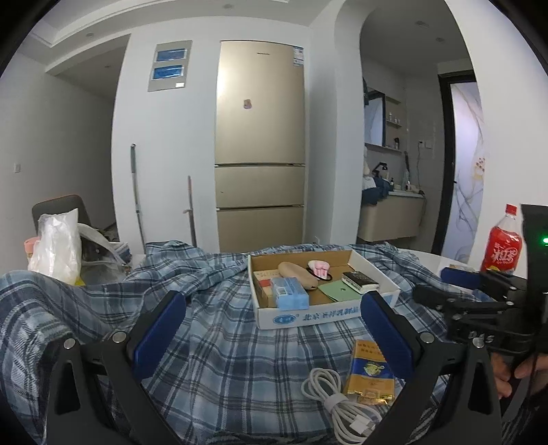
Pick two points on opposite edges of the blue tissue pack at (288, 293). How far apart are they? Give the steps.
Physical size ≈ 4.4 cm
Opposite edges: (273, 294), (306, 292)
Size in pixels = √((306 - 273)² + (294 - 292)²) = 33 px
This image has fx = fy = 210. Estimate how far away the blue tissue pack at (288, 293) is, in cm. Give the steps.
Depth = focal length × physical size / size in pixels = 210 × 4.4 / 33 = 28.0 cm
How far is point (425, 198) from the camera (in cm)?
160.8
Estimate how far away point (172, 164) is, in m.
1.469
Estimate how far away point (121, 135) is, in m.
1.268
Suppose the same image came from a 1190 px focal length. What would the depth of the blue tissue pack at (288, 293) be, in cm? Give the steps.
Depth = focal length × physical size / size in pixels = 1190 × 4.4 / 33 = 158.7 cm
